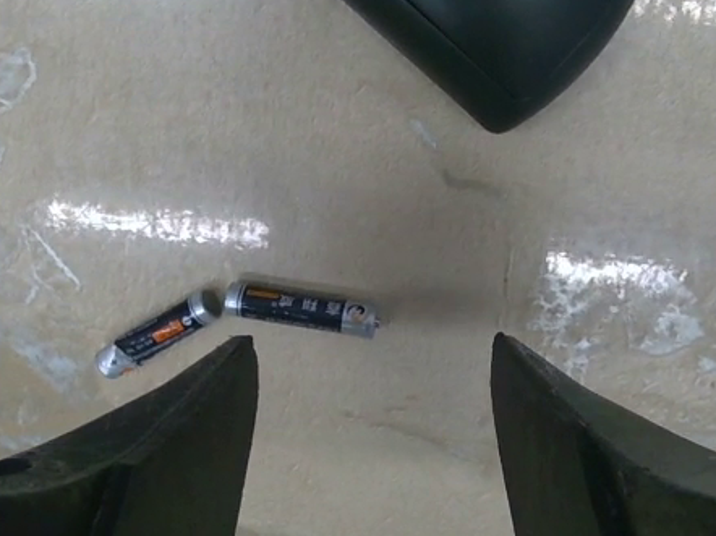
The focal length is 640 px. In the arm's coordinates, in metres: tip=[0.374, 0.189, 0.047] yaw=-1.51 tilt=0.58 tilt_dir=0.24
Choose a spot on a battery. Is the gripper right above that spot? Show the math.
Battery: pixel (247, 300)
Where the gripper would land: (386, 302)
Gap right in the picture ≈ -0.037 m
Gap up in the picture ≈ 0.002 m
Picture right, in the arm's axes = (cos(yaw), sin(yaw)) = (cos(-1.51), sin(-1.51)) = (0.061, -0.998)
Picture up, in the arm's axes = (-sin(yaw), cos(yaw)) = (0.998, 0.061)
Move = gap right * picture right + gap up * picture up = -0.037 * (0.061, -0.998) + 0.002 * (0.998, 0.061) = (0.000, 0.037) m
Target = tip + move = (0.374, 0.189) + (0.000, 0.037) = (0.374, 0.226) m
Distance to move = sqrt(0.000^2 + 0.037^2) = 0.037 m
Lined up (within 0.02 m)? 0.037 >= 0.02, so no
